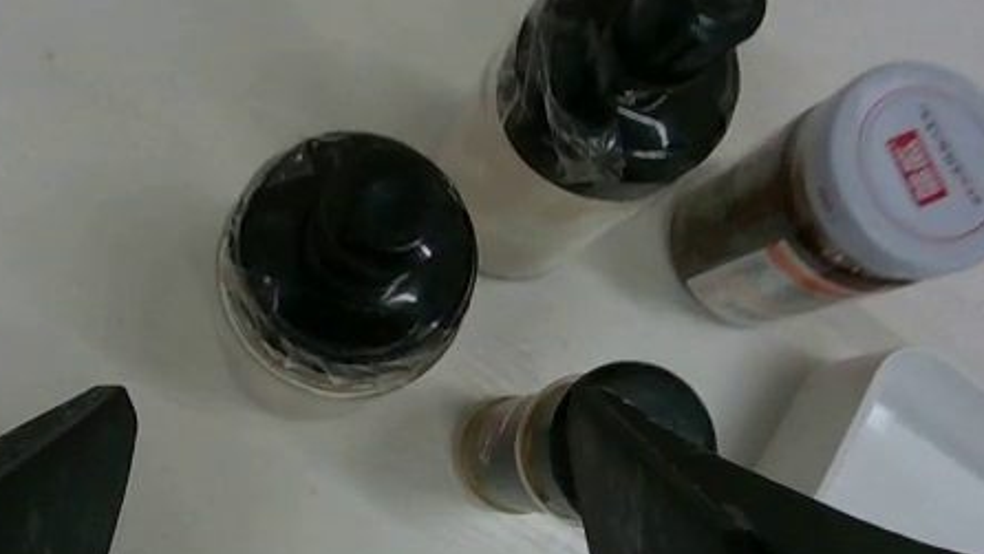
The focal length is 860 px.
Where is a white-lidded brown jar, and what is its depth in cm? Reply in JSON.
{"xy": [888, 188], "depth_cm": 23.2}
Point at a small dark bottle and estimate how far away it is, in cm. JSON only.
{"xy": [607, 96], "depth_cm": 20.4}
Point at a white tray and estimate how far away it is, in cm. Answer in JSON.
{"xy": [912, 449], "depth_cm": 32.1}
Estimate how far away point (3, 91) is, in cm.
29.8
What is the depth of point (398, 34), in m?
0.323
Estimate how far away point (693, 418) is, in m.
0.202
